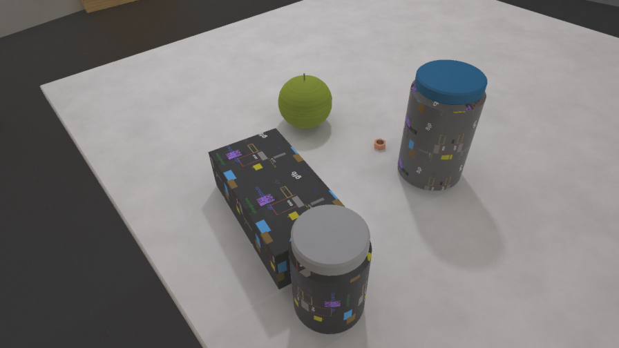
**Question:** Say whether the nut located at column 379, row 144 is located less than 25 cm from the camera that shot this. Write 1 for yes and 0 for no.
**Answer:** 0

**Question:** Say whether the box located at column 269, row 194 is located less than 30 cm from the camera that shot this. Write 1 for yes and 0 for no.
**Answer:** 0

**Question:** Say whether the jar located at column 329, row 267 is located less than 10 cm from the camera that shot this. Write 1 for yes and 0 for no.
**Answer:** 0

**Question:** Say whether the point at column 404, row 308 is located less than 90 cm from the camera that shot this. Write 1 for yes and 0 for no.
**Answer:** 1

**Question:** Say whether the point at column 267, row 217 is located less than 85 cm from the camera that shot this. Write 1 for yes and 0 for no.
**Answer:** 1

